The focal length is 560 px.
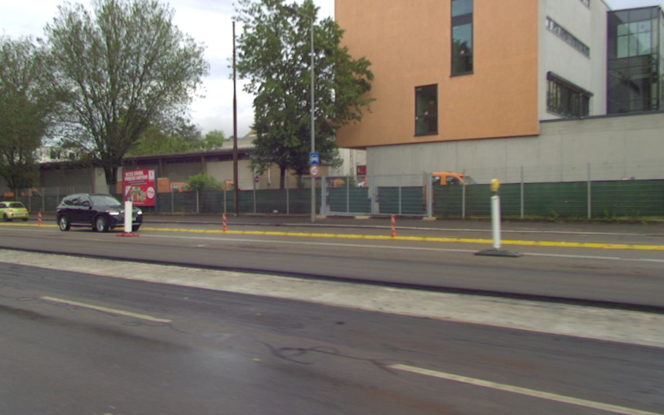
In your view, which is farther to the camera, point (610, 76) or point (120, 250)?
point (610, 76)

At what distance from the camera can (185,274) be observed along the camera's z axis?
1121 centimetres

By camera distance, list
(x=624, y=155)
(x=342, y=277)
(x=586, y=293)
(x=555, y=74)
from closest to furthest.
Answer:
(x=586, y=293) < (x=342, y=277) < (x=624, y=155) < (x=555, y=74)

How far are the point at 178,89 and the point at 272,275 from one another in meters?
40.4

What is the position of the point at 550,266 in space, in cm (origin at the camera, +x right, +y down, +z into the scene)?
(376, 99, 1062)

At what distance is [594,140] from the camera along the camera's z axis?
95.6 feet

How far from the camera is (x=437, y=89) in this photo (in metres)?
33.2

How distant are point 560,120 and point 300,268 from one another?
27.1 meters

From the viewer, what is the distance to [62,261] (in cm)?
1392

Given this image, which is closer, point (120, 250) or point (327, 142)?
point (120, 250)

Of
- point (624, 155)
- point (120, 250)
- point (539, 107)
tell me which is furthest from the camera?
point (539, 107)

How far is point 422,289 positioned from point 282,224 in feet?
72.1

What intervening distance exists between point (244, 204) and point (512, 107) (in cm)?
1577

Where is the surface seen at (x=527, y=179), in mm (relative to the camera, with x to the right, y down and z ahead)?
(9825, -1416, 30891)

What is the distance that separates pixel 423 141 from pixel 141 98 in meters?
19.7

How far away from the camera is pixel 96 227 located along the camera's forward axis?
2238 centimetres

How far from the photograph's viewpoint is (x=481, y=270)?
10.4 m

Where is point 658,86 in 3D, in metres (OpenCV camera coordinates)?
(21.78, -8.02, 42.12)

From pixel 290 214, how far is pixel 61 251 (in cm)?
1773

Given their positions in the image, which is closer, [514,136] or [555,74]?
[514,136]

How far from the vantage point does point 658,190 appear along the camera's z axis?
76.1ft

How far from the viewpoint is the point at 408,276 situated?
996cm

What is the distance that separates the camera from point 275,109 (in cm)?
3103
